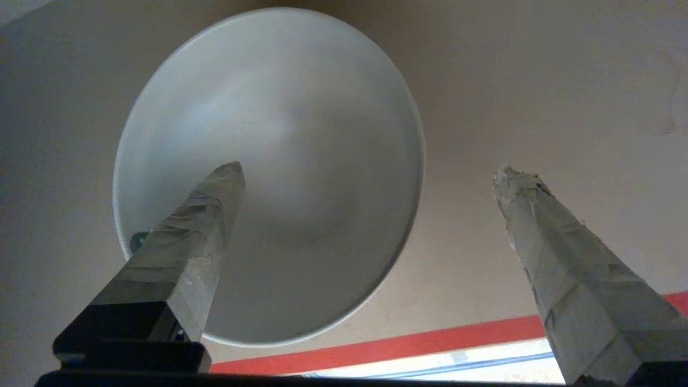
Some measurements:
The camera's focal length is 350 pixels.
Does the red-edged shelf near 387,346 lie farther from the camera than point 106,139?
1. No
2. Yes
1. No
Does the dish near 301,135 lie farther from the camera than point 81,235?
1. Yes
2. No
2. No
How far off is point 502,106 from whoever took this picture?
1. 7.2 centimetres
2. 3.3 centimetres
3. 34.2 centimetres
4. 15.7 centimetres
4. 15.7 centimetres
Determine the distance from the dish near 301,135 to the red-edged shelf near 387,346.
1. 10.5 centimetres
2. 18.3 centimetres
1. 10.5 centimetres
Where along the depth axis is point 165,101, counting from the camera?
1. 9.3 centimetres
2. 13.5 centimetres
2. 13.5 centimetres
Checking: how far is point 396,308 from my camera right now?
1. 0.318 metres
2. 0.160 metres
2. 0.160 metres
